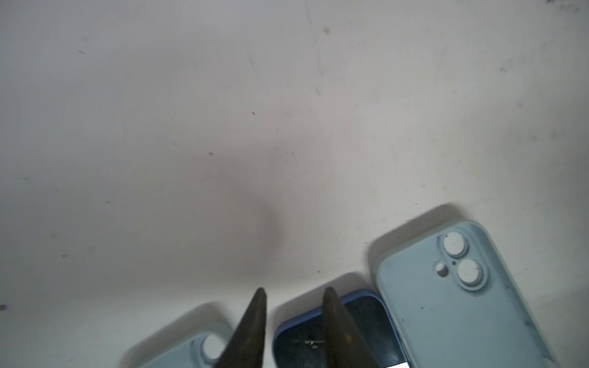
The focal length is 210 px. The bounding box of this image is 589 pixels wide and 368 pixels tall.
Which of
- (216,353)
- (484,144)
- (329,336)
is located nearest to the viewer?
(329,336)

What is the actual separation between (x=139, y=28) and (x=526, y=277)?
0.334 metres

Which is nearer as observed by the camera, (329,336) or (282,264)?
(329,336)

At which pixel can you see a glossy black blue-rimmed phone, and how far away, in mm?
[376,325], 127 mm

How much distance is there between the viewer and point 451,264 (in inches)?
5.40

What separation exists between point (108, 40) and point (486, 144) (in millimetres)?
305

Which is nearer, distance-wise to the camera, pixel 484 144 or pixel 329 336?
pixel 329 336

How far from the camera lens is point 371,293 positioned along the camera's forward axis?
0.131 metres

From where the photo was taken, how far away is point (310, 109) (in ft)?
0.515

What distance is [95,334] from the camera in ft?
0.437

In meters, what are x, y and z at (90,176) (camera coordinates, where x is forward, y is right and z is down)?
(0.151, -0.148, -0.002)

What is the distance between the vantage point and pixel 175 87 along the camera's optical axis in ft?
0.531

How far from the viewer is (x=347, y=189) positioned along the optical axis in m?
0.147

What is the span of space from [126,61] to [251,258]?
0.578ft

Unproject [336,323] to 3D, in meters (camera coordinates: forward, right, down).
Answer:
(0.071, 0.015, 0.046)

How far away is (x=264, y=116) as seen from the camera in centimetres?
15.7

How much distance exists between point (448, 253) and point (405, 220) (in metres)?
0.034

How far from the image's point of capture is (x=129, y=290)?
0.137 m
